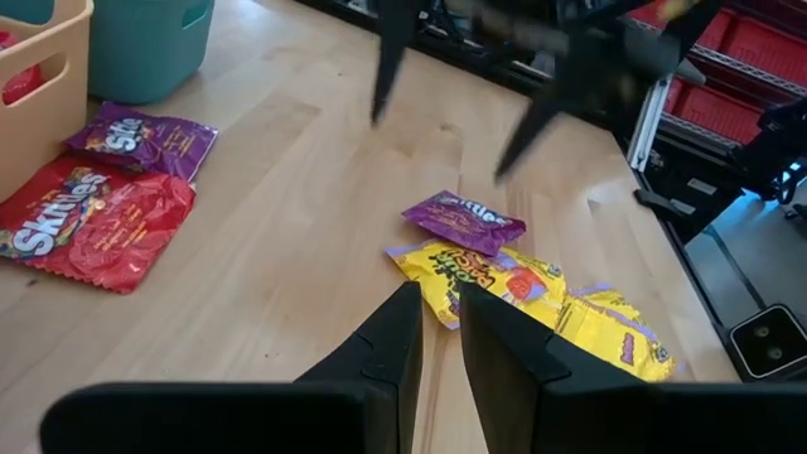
If you stood in front of the camera facing into its lens, which hand would be on the side of the red candy packet at column 91, row 220: right or left?
=> Right
Which way would a fan aimed from the purple candy packet at column 449, row 215 at the yellow packet at column 618, row 341 push the air, left or right as seen by the camera?
=> Right
Rotating the image by a half turn, which half holds the yellow packet at column 618, row 341, right or left?
=> Left
If the items were listed from top to bottom as they appear in the image, would the red candy packet at column 91, row 220 come after the yellow packet at column 618, row 341?
=> No
If the gripper moved left, as seen from its wrist camera, would that carry it toward the red candy packet at column 91, row 220?
=> Yes
